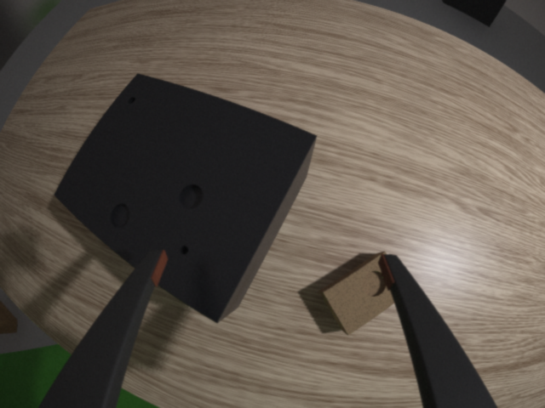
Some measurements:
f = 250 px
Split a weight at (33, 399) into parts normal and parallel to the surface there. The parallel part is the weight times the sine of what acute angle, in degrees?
90 degrees
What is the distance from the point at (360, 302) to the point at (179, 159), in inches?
7 inches
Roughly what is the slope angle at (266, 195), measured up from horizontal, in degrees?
0 degrees
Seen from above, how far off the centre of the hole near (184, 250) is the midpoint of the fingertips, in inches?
2 inches
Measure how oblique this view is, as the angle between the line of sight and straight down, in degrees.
16 degrees
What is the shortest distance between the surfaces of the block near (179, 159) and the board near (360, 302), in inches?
2 inches
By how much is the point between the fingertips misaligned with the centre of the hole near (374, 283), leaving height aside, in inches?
3 inches
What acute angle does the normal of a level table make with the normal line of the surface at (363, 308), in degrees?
0 degrees
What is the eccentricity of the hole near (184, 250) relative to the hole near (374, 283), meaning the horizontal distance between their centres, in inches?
5 inches
